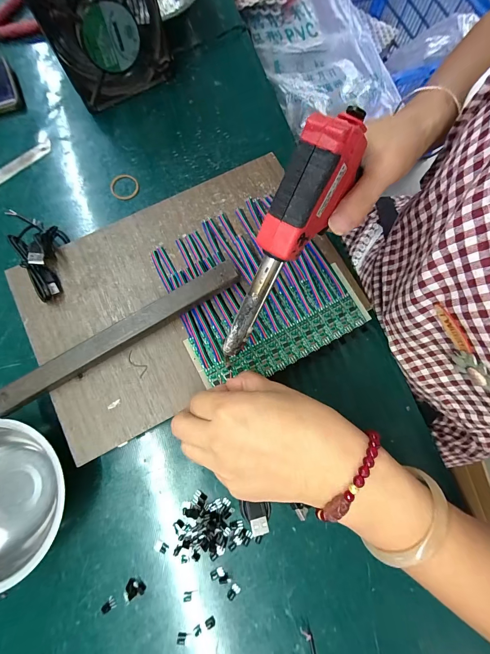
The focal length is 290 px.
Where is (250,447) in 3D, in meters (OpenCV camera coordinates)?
(0.003, 0.074, 0.177)

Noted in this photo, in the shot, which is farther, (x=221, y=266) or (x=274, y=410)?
(x=221, y=266)

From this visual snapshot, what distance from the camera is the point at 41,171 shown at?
1.116ft

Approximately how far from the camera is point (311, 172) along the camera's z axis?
16.6cm

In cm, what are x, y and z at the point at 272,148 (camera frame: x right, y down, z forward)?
(3.3, -21.8, 35.1)

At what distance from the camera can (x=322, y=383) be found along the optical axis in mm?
290

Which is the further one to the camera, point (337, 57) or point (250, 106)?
point (337, 57)

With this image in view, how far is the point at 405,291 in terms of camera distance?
241mm

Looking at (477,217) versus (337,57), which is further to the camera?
(337,57)

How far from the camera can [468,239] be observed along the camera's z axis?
179 mm

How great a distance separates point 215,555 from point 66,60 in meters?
0.544

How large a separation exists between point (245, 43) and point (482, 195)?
41.0 cm

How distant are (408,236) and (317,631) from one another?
352 millimetres

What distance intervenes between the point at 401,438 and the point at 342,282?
161 mm

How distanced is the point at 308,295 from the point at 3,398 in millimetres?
281

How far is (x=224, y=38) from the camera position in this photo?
1.271ft

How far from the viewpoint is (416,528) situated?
16.1cm

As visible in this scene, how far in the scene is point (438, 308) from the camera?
0.706 feet

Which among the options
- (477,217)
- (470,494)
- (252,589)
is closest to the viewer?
(477,217)

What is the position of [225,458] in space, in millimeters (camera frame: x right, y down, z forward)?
(-12, 83, 181)

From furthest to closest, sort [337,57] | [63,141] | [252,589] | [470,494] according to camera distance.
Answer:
[337,57], [470,494], [63,141], [252,589]

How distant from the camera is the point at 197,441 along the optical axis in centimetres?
19.5

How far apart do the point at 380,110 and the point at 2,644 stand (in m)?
1.140
